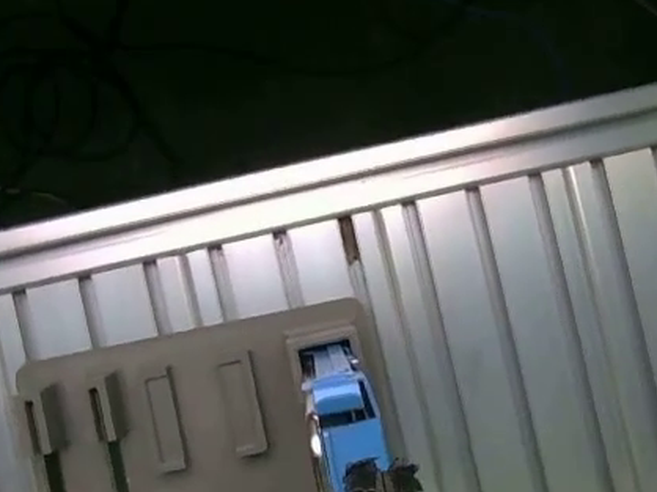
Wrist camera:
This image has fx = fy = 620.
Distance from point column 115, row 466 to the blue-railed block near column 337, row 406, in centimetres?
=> About 20.1 centimetres apart.
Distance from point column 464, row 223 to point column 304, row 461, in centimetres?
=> About 17.0 centimetres apart.
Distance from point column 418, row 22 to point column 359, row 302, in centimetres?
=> About 98.5 centimetres apart.
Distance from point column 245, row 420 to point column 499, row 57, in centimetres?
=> About 106.3 centimetres apart.
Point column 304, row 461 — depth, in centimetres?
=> About 35.9 centimetres from the camera.
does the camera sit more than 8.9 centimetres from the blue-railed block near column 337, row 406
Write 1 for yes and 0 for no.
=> 1
